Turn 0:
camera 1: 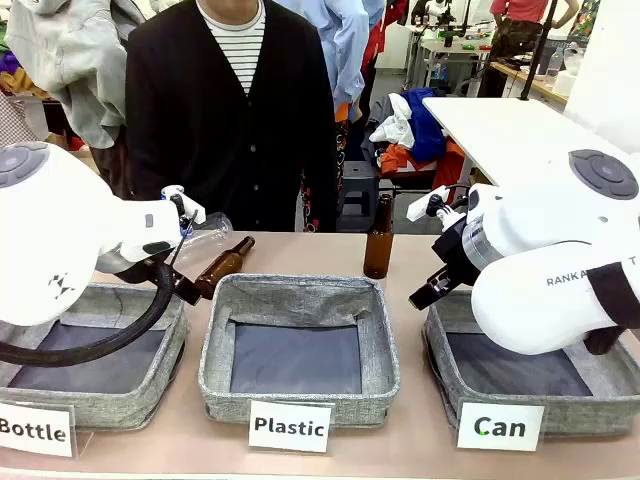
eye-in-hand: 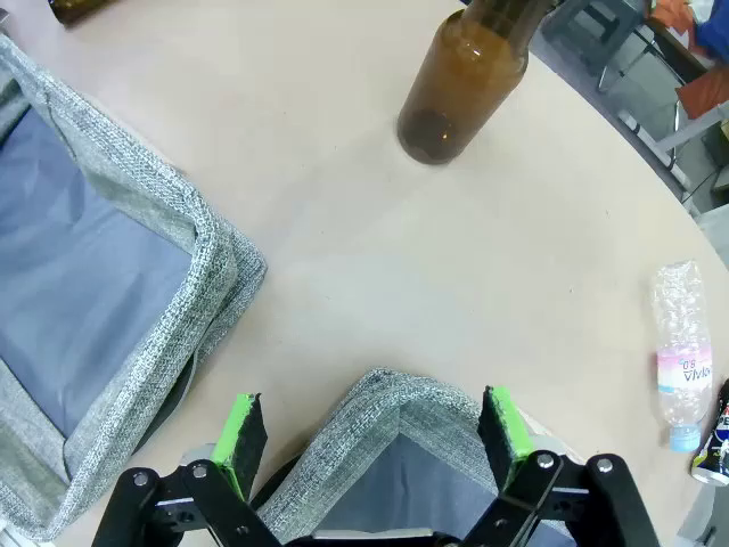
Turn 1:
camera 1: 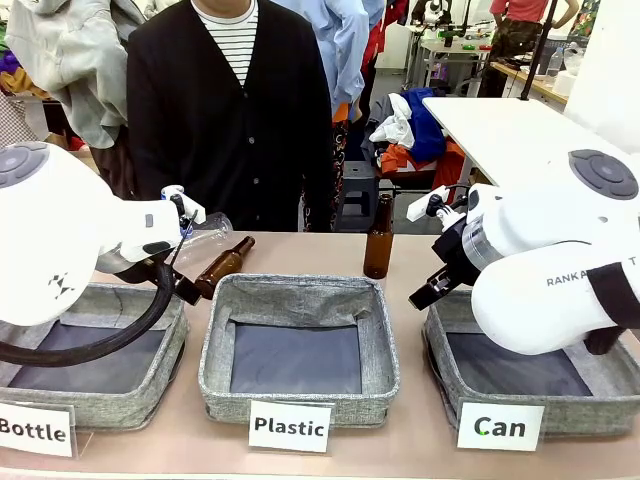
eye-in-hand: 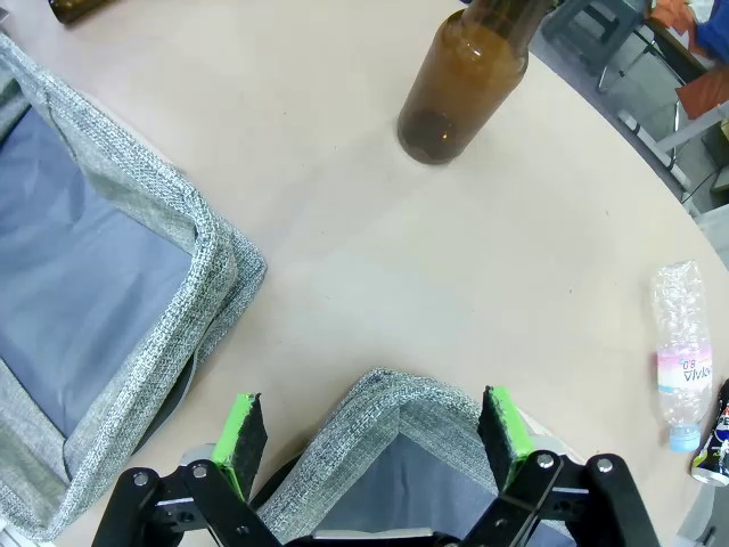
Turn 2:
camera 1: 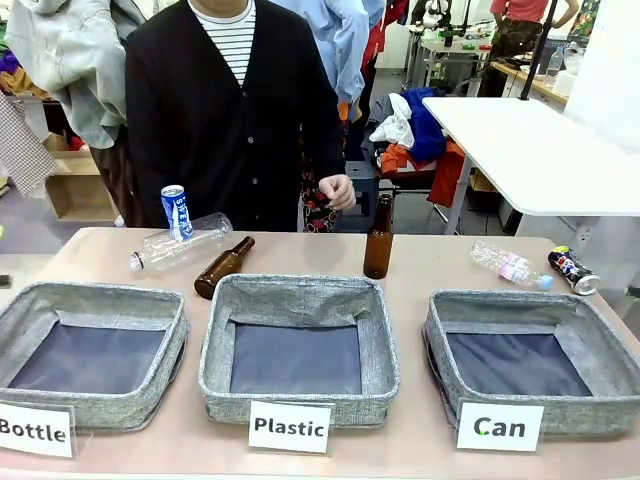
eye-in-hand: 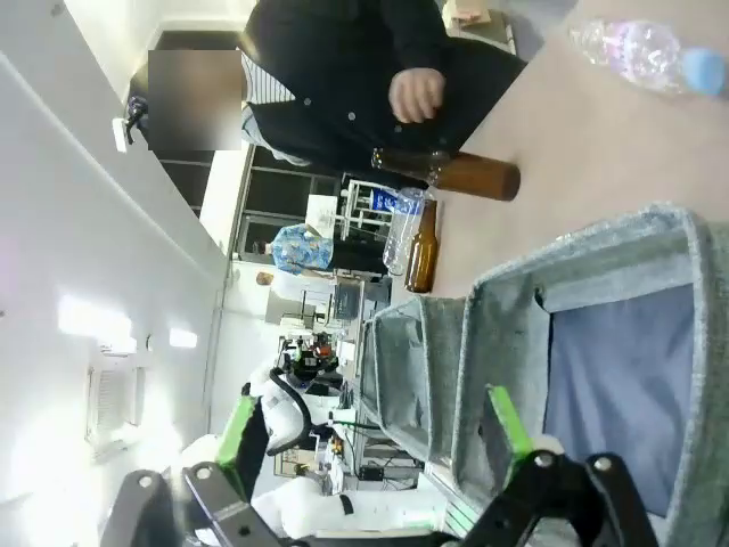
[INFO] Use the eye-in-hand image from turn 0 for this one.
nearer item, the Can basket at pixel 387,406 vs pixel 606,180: the Can basket at pixel 387,406
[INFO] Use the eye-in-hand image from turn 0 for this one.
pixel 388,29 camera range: 31 centimeters
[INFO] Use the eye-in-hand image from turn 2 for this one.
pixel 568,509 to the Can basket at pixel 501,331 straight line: 35 centimeters
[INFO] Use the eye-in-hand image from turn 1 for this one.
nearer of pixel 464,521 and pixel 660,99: pixel 464,521
